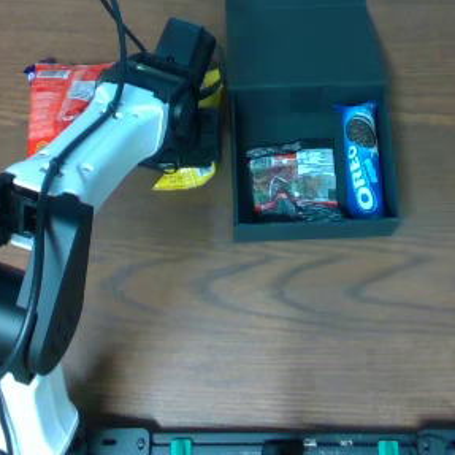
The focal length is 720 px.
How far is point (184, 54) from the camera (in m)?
0.72
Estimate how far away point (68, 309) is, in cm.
49.8
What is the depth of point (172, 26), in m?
0.73
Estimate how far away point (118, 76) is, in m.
0.65
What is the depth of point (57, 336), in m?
0.49
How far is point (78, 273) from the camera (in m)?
0.49
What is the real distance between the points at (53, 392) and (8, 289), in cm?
16.1
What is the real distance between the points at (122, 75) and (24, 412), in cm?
29.5
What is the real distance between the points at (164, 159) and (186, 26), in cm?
17.3
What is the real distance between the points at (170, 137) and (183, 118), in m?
0.02
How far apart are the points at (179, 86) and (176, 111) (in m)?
0.02
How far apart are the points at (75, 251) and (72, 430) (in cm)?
28.5
